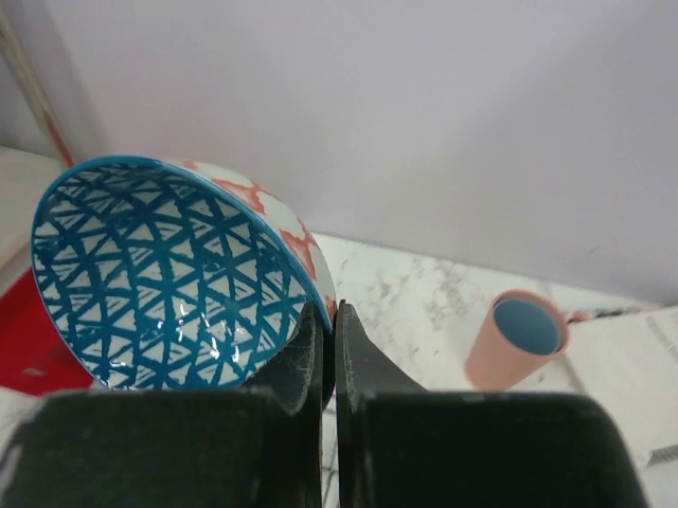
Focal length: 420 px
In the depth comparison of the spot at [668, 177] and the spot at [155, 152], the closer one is the spot at [668, 177].
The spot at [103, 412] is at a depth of 1.3 inches.
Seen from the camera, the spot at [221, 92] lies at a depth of 20.8 inches.
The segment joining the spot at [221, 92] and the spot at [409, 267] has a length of 14.5 inches.
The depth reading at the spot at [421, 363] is 21.5 inches.
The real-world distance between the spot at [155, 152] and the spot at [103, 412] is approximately 26.4 inches.
